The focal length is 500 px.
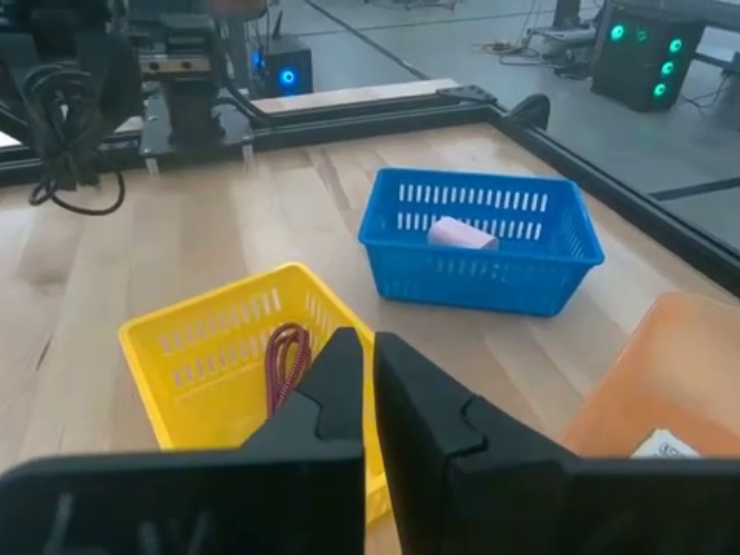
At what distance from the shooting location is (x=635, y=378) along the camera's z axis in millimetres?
282

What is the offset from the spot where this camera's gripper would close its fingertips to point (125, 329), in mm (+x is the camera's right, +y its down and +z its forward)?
(-132, 9, 147)

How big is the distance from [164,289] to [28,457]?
0.15 metres

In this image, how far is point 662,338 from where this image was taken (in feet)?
0.91

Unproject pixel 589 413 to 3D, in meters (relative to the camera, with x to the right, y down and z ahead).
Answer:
(0.114, 0.071, 0.269)

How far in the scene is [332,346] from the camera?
95mm

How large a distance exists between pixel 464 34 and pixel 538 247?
4.66 m

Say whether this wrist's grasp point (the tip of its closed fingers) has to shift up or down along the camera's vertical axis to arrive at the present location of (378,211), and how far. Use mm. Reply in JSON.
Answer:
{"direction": "up", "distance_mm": 68}

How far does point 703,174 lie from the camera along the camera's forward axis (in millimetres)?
2453

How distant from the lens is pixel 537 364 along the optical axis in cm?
32.0

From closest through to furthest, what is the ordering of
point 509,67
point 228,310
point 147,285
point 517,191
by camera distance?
1. point 228,310
2. point 147,285
3. point 517,191
4. point 509,67

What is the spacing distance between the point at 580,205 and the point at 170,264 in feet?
1.04

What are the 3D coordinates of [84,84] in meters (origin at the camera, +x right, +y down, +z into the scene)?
(-0.167, -0.113, 0.279)

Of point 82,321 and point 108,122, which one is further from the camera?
point 82,321

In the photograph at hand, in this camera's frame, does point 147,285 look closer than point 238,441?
No

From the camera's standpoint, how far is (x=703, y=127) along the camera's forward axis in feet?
9.56

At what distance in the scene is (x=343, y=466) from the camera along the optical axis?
0.119ft

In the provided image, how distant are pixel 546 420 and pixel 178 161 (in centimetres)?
45.4

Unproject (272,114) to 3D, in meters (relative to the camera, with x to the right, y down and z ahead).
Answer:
(-0.121, -0.201, 0.610)

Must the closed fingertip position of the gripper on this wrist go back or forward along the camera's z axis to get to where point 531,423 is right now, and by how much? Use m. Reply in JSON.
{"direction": "forward", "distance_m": 0.175}

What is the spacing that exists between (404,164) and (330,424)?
51.0 centimetres

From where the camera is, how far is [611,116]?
3.06m

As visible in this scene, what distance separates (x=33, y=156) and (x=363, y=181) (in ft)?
1.20

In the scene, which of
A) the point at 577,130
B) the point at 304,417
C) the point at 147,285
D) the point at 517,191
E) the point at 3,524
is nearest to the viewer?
the point at 3,524

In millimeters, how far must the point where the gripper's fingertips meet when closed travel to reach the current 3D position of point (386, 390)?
20

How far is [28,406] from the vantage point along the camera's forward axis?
0.28 meters

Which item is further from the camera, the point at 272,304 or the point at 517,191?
the point at 517,191
